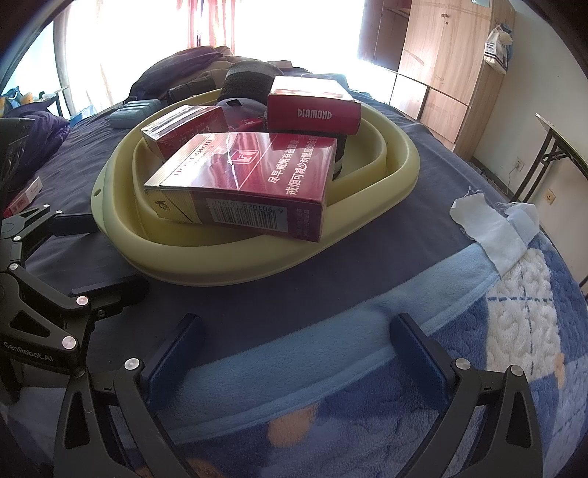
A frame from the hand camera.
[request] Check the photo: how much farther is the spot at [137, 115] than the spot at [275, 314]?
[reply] 0.140 meters.
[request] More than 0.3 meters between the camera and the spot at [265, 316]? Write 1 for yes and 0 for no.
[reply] 0
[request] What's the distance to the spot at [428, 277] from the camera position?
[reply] 0.114 meters.
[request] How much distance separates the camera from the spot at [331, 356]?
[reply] 0.089 meters.
